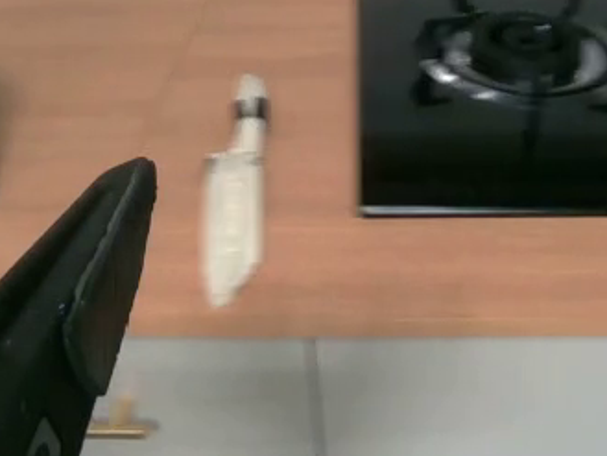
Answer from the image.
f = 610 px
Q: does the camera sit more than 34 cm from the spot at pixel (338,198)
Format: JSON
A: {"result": true}
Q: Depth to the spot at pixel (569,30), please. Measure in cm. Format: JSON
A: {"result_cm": 58.8}
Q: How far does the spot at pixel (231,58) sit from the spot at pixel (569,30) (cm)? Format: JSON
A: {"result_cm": 34.2}
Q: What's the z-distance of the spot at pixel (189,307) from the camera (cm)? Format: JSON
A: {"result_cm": 38.7}
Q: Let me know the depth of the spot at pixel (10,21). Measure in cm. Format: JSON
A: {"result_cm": 68.2}
